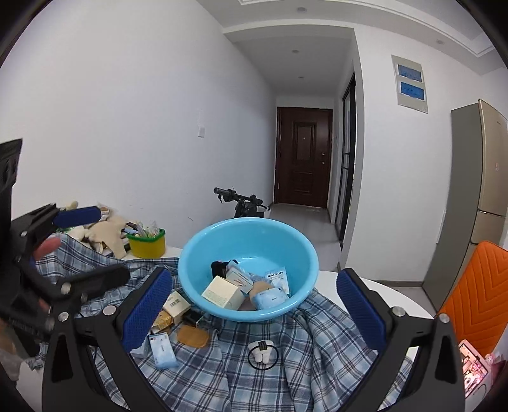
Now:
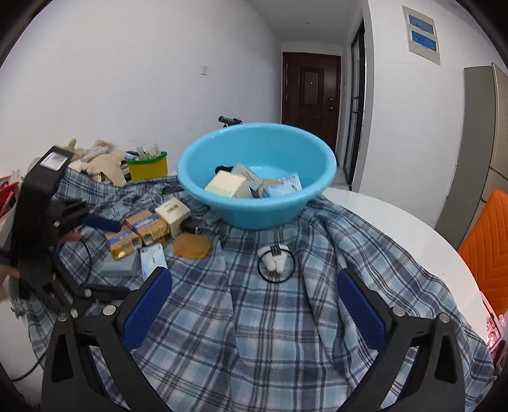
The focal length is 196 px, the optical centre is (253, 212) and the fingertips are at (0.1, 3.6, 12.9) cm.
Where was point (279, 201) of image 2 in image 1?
[266, 314]
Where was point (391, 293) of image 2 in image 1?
[358, 374]
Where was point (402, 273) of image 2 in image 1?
[370, 356]
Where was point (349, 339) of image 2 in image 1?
[316, 411]
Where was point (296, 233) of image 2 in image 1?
[281, 327]
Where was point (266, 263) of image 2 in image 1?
[255, 355]
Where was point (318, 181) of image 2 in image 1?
[301, 289]
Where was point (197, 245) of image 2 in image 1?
[197, 335]
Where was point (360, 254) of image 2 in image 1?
[333, 346]
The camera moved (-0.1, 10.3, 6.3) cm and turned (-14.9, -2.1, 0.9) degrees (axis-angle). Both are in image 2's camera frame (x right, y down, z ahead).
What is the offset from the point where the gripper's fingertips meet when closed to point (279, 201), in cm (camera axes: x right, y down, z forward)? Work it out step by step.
Same point in image 1: (266, 314)
Lens distortion: too large to triangulate
Depth ≈ 26.1 cm
Right of the camera = (x - centre x) * depth / focal length = (279 - 253) * 26.1 / 196 = 3.5 cm
Down from the camera = (y - centre y) * depth / focal length = (201 - 212) * 26.1 / 196 = -1.5 cm
From the fingertips = (right, down, depth) - fingertips = (3.5, -1.5, 26.1) - (0.1, 3.6, 12.9) = (3.4, -5.1, 13.2) cm
Between the fingers? no
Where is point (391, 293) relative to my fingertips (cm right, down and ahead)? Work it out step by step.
Same point in image 1: (358, 374)
Lens distortion: too large to triangulate
Depth ≈ 21.4 cm
Right of the camera ≈ 20.3 cm
Down from the camera ≈ 11.9 cm
From the fingertips = (right, down, depth) - fingertips = (20.3, 11.9, 21.4) - (0.1, 3.6, 12.9) = (20.2, 8.3, 8.5) cm
Between the fingers? no
